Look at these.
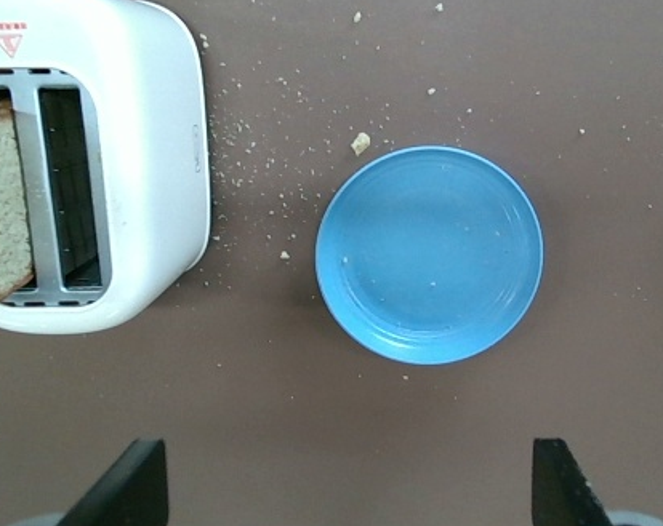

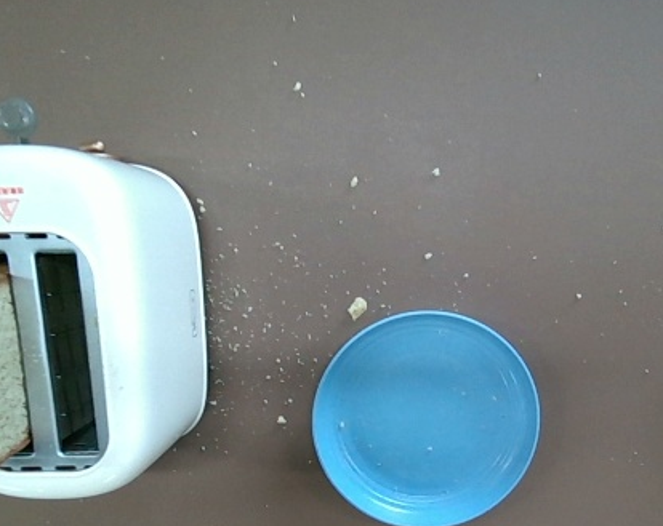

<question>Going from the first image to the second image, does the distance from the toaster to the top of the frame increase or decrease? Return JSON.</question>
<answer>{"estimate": "increase"}</answer>
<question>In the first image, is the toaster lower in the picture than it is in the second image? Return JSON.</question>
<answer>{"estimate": "no"}</answer>
